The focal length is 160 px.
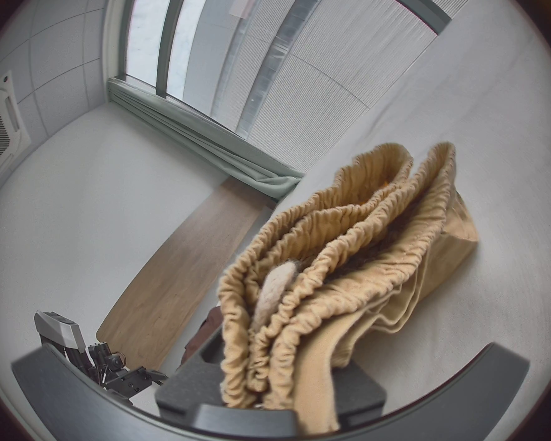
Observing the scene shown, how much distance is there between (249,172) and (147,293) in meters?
1.03

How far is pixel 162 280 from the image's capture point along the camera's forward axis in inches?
29.57

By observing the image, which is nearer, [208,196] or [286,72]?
[286,72]

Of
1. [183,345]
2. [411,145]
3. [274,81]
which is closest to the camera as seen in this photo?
[411,145]

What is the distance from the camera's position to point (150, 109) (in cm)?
104.4

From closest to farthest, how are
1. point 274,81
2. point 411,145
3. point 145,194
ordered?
point 411,145, point 274,81, point 145,194

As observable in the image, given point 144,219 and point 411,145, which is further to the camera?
point 144,219

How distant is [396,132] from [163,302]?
115.2 cm

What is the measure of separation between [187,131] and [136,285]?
3.833 feet

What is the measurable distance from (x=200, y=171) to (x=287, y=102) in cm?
85.8

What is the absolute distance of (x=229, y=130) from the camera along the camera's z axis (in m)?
1.05

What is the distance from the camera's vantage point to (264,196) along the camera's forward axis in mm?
1334

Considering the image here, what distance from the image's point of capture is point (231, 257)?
984 mm

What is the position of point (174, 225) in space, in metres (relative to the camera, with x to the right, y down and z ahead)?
(-0.662, 0.032, 0.950)

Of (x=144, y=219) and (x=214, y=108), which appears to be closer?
(x=144, y=219)

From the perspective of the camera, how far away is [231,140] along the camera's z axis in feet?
3.46

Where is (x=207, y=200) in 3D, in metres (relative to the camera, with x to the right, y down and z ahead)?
(-0.493, -0.149, 1.114)

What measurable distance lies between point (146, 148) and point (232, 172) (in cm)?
85.9

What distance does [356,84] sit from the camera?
2.076 ft

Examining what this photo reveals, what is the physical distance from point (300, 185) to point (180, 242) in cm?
83.8

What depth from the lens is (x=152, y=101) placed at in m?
0.98

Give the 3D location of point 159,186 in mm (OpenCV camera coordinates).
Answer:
(-861, -255, 1021)

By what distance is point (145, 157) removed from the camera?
106.6 cm
